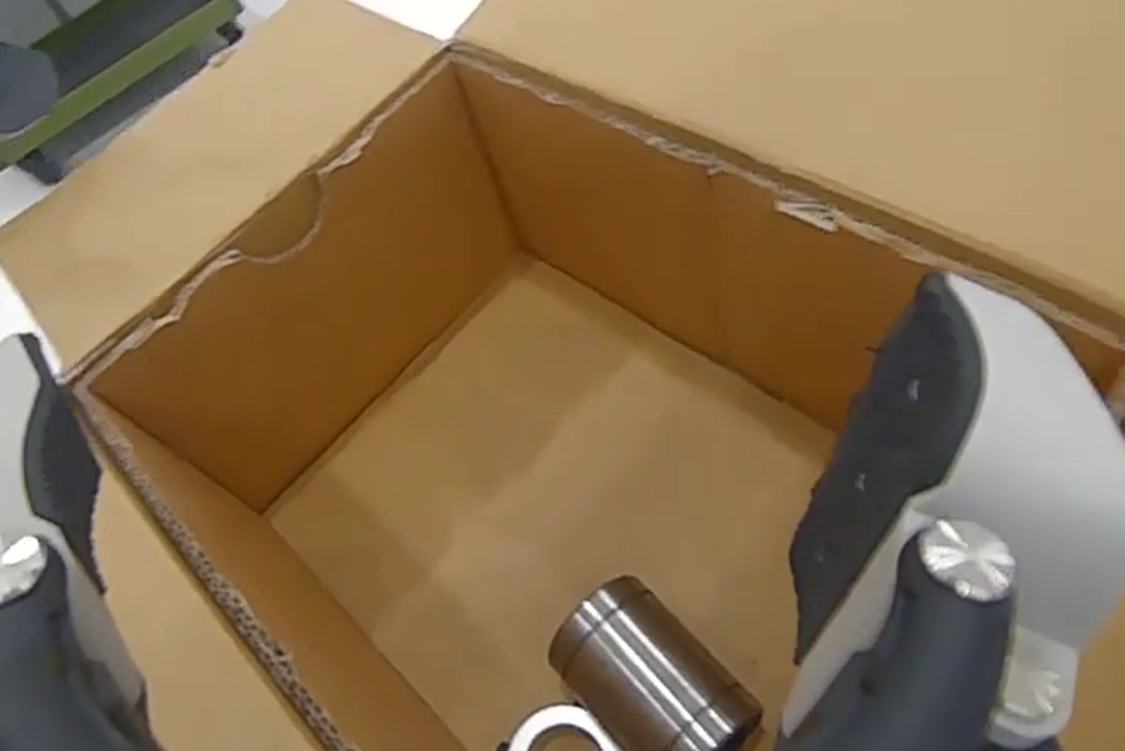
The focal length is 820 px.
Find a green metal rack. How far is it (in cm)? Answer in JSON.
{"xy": [178, 5], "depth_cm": 187.3}
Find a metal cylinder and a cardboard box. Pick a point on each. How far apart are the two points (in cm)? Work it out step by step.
Metal cylinder: pixel (626, 659), depth ≈ 30.6 cm
Cardboard box: pixel (421, 339), depth ≈ 46.8 cm
Gap in the image plane ≈ 14.3 cm
Depth gap = 46.8 − 30.6 = 16.2 cm
Distance = √(gap in the image plane² + depth gap²) = √(14.3² + 16.2²) = 21.6 cm
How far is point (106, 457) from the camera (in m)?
0.306
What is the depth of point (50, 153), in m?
1.832
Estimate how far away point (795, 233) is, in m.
0.295
